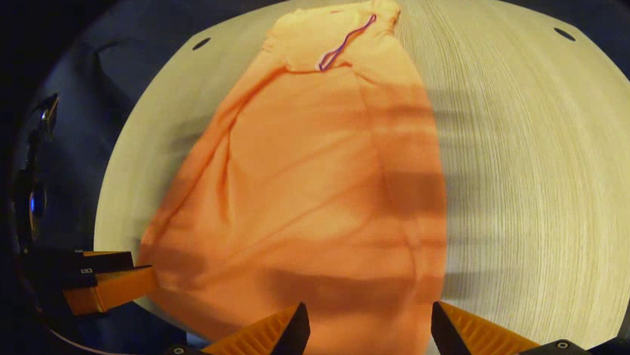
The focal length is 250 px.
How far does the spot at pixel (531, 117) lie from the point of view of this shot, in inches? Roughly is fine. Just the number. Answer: 6
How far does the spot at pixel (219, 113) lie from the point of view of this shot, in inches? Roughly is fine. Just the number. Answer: 10
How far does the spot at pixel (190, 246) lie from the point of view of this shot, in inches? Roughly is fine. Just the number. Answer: 8
